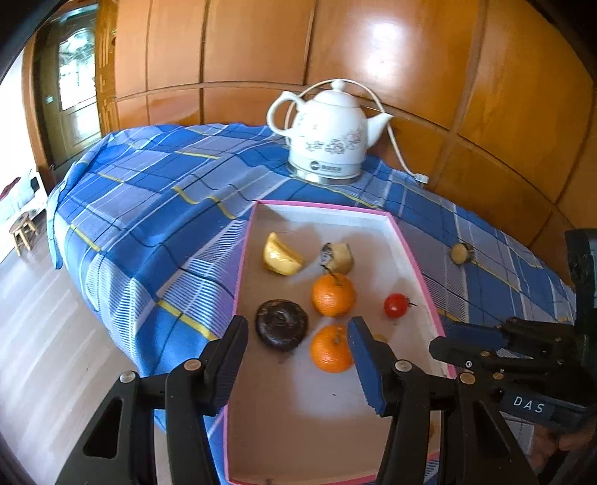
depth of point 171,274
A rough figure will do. About 23 cm
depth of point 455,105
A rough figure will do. About 34 cm
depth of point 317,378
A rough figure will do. About 17 cm
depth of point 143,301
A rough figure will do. About 19 cm
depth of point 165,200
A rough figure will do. About 30 cm
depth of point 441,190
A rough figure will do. About 49 cm
